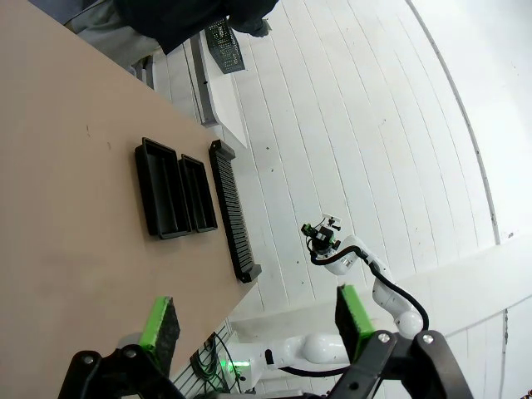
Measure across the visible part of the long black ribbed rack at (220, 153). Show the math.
Physical size ≈ 46.8 cm
Edge pixels: (218, 141), (250, 281)
Apparent size = √((250 - 218)² + (281 - 141)²) = 144 px
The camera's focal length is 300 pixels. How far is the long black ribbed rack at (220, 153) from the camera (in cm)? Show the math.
Depth = focal length · physical size / apparent size = 300 · 46.8 / 144 = 97.5 cm
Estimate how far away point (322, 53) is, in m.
2.147
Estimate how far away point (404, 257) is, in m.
1.935
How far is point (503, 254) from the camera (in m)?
1.718
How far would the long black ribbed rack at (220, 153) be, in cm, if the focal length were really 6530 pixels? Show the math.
Depth = focal length · physical size / apparent size = 6530 · 46.8 / 144 = 2122.2 cm
